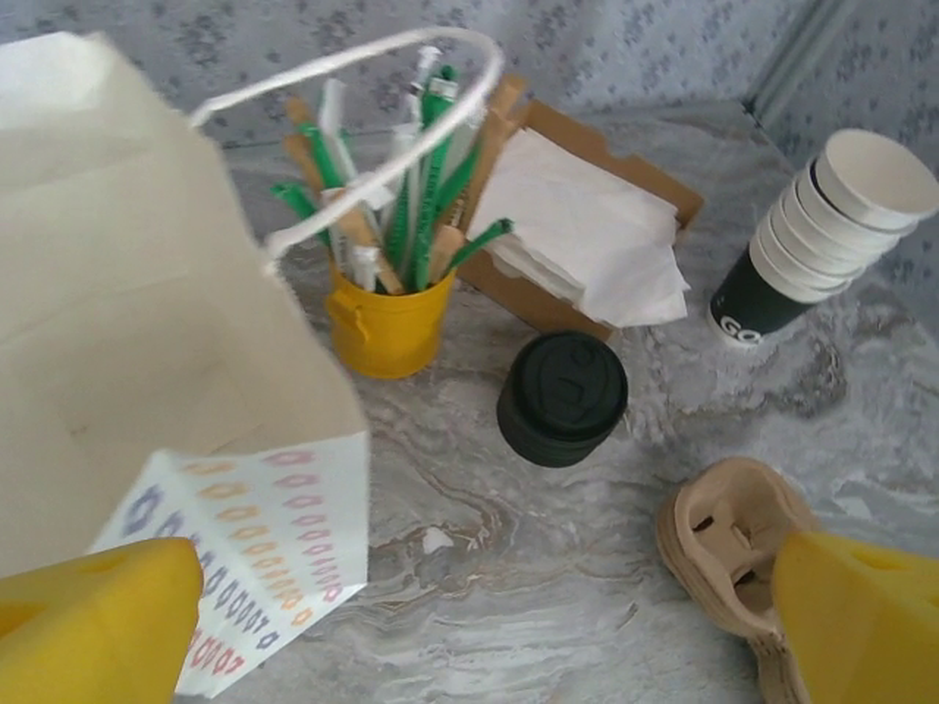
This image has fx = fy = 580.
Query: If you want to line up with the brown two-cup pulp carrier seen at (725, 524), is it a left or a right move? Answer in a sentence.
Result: Measured against the claw, the brown two-cup pulp carrier seen at (725, 524) lies right.
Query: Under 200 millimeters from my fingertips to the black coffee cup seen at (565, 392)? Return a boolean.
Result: False
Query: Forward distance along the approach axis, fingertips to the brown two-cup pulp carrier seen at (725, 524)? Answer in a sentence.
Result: The along-axis distance from the fingertips to the brown two-cup pulp carrier seen at (725, 524) works out to 0.269 meters.
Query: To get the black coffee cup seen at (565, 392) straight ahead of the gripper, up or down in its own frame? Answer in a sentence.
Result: For pointing at the black coffee cup seen at (565, 392), the required vertical shift in the gripper's own frame is down.
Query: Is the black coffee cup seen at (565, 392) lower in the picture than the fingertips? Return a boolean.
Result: False.
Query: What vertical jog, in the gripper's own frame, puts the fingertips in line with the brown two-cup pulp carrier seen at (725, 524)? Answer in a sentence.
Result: The up/down offset of the brown two-cup pulp carrier seen at (725, 524) from the tool axis, in gripper coordinates, is 0.232 meters down.
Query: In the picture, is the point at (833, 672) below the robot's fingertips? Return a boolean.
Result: True.
